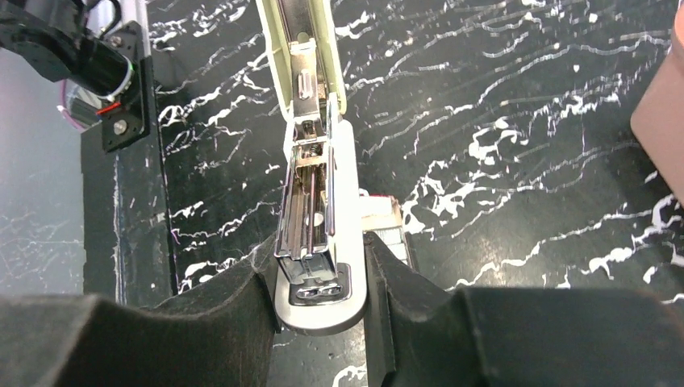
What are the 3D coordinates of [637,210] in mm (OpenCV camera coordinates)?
(207, 9, 243)

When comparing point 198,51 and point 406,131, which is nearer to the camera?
point 406,131

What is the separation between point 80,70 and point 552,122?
497 mm

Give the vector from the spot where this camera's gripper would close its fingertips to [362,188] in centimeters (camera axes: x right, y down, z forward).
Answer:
(2.6, -2.6, 16.8)

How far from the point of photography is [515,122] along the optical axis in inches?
11.32

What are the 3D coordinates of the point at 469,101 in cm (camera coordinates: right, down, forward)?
(11.1, -8.3, 30.5)

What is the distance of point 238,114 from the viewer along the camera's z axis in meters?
0.389

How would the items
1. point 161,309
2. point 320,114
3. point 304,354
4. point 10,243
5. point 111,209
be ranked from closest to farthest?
point 161,309
point 320,114
point 304,354
point 111,209
point 10,243

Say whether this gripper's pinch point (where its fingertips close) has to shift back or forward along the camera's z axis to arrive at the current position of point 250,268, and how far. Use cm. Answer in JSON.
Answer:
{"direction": "back", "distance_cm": 5.1}

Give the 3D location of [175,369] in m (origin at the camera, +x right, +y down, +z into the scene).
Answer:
(-0.026, 0.027, 0.054)

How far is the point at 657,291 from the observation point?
227 mm

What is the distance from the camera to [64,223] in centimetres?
43.6

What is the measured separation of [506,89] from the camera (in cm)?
29.8

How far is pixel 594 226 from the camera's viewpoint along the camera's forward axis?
0.249 metres

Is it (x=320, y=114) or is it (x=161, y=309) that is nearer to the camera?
(x=161, y=309)

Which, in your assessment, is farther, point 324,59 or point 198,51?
point 198,51

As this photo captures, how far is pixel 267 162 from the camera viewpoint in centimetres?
35.8

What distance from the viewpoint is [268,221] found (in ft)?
1.112

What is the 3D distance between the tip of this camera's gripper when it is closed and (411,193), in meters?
0.166

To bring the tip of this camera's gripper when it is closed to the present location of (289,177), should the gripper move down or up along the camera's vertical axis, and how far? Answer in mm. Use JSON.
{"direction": "up", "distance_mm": 24}

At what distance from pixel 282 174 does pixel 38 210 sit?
1.201 feet

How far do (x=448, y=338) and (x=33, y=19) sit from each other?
471 mm

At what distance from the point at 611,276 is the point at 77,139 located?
0.610 m

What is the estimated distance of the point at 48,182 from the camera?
469 mm

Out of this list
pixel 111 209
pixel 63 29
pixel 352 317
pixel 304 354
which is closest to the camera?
pixel 352 317

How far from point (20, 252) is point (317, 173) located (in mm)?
528

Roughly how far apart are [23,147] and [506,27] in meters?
0.655
